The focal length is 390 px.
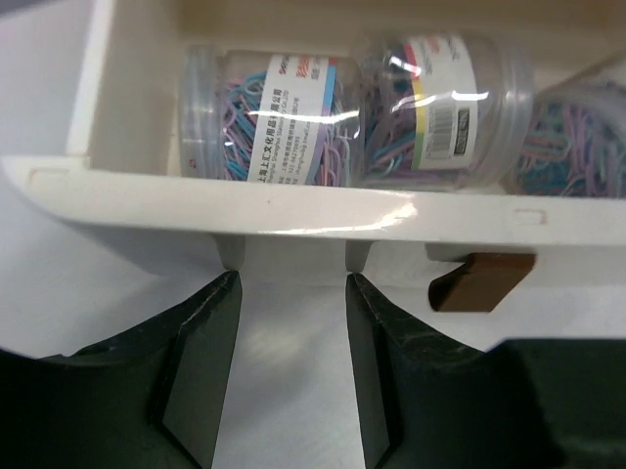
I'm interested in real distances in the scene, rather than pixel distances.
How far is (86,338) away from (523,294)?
272mm

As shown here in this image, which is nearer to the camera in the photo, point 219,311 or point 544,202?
point 544,202

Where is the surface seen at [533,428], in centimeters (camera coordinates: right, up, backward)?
(2.0, -1.7, -3.3)

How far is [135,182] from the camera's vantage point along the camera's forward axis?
0.091m

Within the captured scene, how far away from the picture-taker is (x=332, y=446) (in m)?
0.211

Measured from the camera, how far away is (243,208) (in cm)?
9.2

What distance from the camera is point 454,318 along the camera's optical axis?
24.2 cm

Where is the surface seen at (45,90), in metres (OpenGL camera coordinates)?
(-0.183, 0.104, -0.266)

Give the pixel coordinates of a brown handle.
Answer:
(484, 281)

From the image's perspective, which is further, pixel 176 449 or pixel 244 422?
pixel 244 422

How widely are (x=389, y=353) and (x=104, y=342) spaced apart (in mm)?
60

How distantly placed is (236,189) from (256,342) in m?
0.153

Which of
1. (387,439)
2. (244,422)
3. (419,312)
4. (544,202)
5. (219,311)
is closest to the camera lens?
(387,439)

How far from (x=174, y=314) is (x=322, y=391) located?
145 mm

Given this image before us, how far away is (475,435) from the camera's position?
0.044 meters

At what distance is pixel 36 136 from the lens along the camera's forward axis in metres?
0.254

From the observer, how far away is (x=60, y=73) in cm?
27.2

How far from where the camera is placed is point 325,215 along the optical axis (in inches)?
3.63
